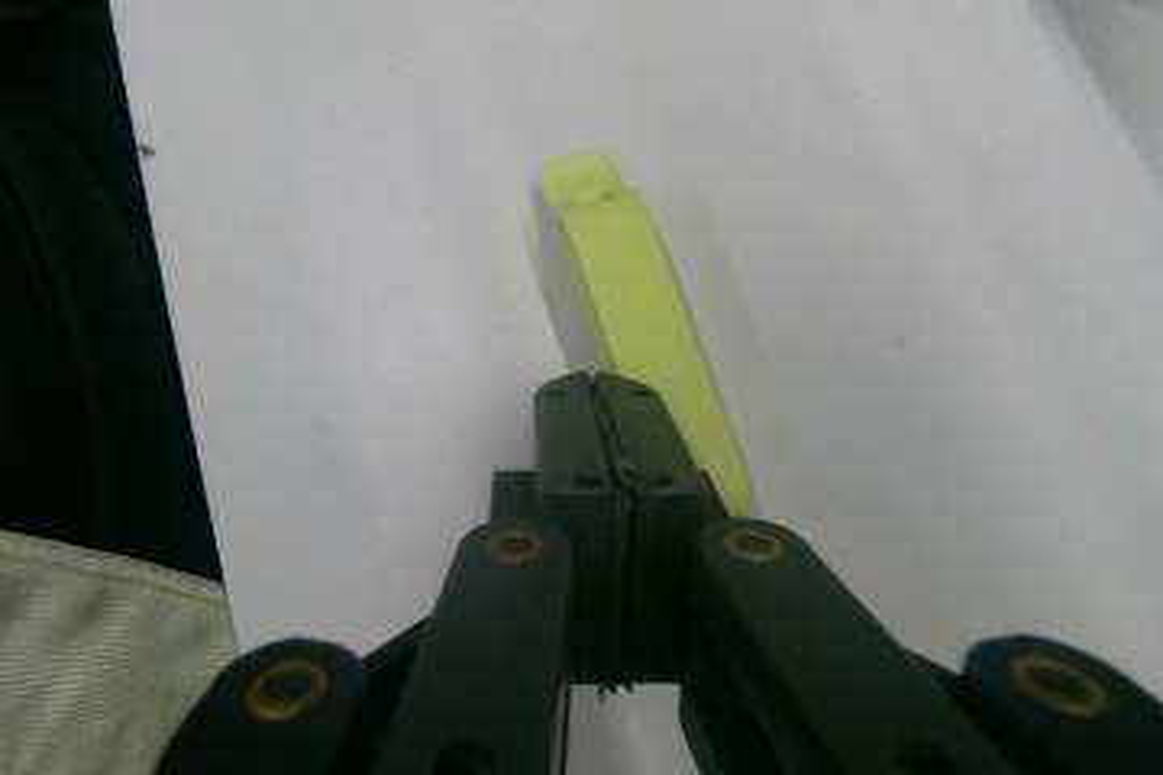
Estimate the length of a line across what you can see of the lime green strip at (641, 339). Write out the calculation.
Real span ≈ 1.4 cm
Opposite edges: (603, 354), (688, 323)
Span in pixels = sqrt((688 - 603)^2 + (354 - 323)^2) = 90 px
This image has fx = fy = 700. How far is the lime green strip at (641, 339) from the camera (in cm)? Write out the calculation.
Distance = focal length * real span / span in pixels = 700 * 1.4 / 90 = 10.9 cm
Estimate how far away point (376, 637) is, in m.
0.11
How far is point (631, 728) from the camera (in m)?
0.10
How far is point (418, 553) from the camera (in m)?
0.11
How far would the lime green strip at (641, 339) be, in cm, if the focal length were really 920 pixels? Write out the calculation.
Distance = focal length * real span / span in pixels = 920 * 1.4 / 90 = 14.3 cm
